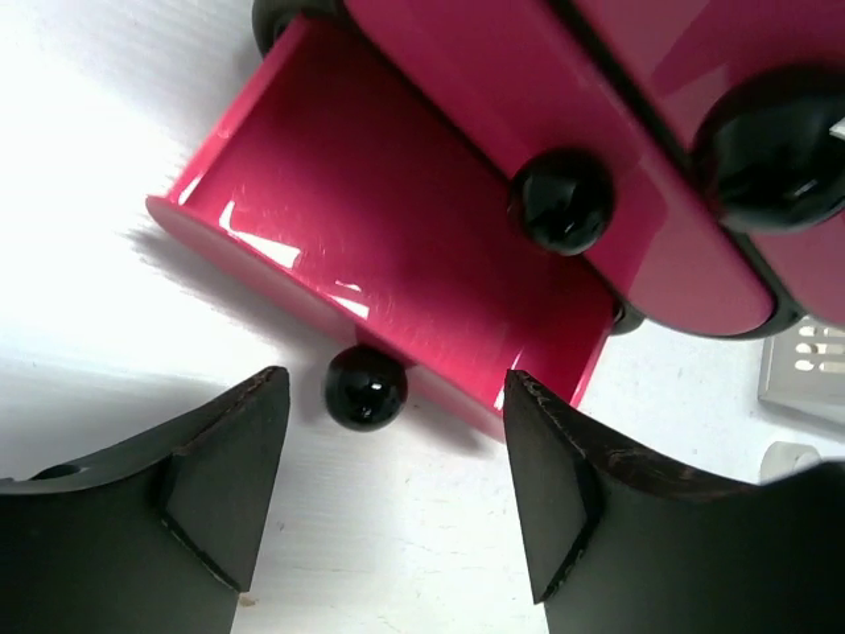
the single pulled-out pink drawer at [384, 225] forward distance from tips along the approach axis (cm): 9
